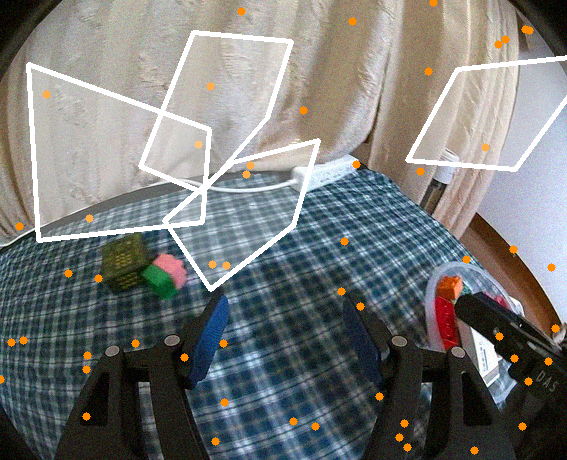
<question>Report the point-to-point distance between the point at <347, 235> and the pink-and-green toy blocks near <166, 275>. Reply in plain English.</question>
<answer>Looks like 0.259 meters.</answer>
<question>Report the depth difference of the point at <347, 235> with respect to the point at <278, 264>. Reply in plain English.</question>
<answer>About 0.050 meters further away.</answer>
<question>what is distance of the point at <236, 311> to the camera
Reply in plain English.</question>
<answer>It's about 0.224 meters away.</answer>
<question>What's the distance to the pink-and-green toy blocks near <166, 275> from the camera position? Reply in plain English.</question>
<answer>Approximately 0.211 meters.</answer>
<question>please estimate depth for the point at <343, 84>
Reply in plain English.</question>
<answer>About 0.313 meters from the camera.</answer>
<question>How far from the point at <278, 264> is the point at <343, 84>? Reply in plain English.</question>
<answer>Around 0.336 meters, point to point.</answer>
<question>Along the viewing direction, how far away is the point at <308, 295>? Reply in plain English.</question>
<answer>Maybe 0.247 meters.</answer>
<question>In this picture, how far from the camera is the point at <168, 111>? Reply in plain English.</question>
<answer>Somewhere near 0.295 meters.</answer>
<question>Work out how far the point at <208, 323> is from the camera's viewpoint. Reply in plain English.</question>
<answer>Depth: 0.087 meters.</answer>
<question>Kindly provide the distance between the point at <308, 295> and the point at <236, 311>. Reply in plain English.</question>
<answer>It's about 0.084 meters.</answer>
